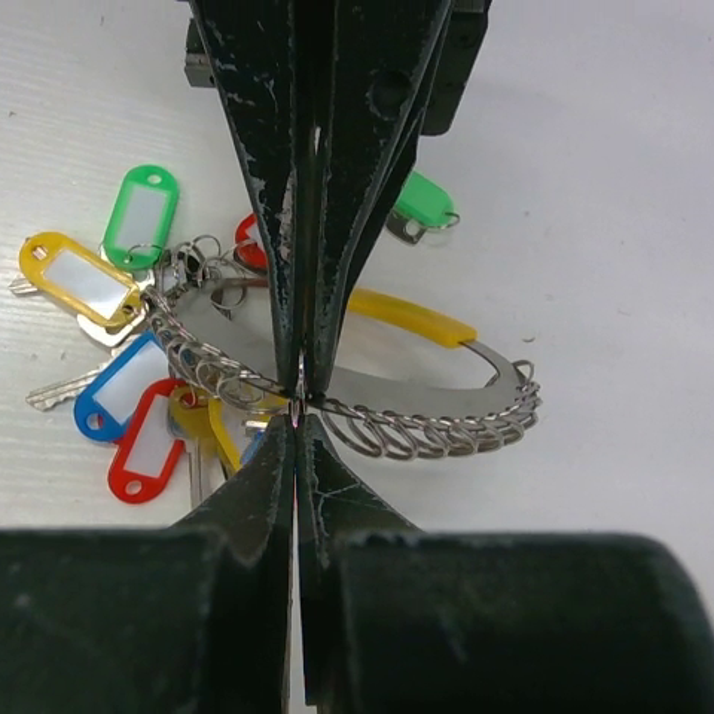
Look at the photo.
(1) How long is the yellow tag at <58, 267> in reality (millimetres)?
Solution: 49 millimetres
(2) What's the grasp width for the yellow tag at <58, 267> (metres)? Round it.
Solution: 0.02 metres
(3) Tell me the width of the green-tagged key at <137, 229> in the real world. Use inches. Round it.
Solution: 1 inch
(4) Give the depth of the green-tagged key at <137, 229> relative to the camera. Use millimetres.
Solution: 230 millimetres
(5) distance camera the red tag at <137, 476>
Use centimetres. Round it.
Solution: 21 centimetres
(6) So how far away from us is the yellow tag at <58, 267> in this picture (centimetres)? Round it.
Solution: 22 centimetres
